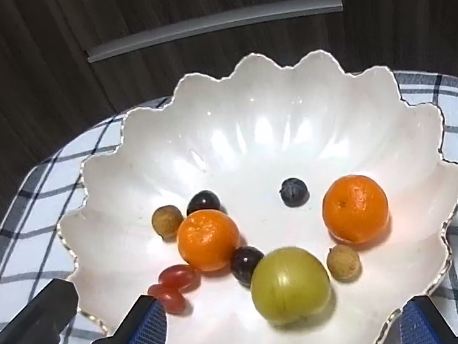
1. If the photo were cut vertically halfway between the small brown round fruit at [341, 261] and the dark purple grape at [244, 261], would the small brown round fruit at [341, 261] be on the left or right piece?
Right
2. Would you need to add to the small brown round fruit at [341, 261]'s x-coordinate to reach the centre's x?
No
